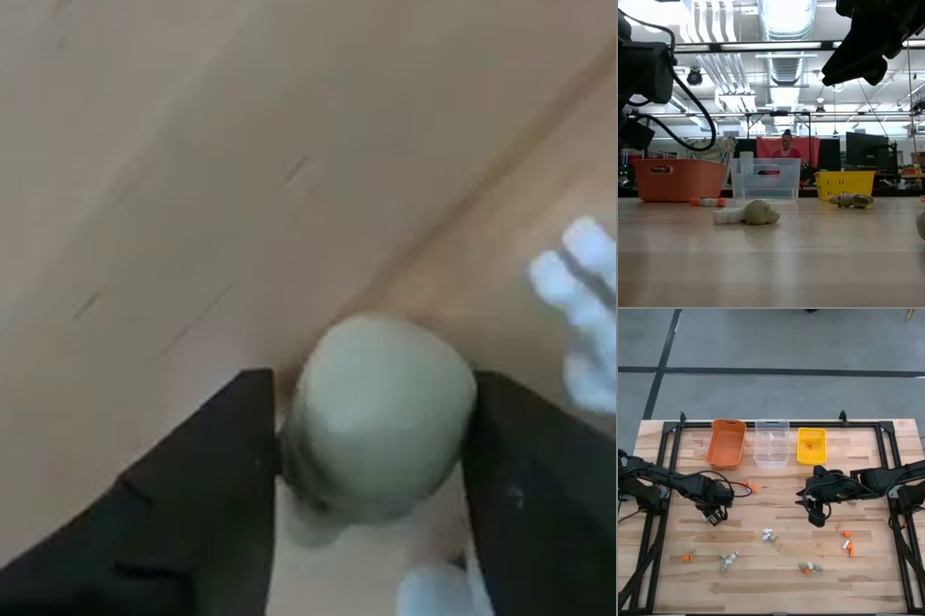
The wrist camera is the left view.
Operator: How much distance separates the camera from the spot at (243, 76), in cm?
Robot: 9.5 cm
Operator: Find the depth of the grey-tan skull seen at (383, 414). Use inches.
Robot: 3.7 in
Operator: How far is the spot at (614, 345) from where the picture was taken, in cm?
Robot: 9.3 cm
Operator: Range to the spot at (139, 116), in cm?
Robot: 9.8 cm
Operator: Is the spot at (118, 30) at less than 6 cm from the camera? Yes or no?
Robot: no
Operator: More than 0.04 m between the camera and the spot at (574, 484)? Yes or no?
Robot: yes
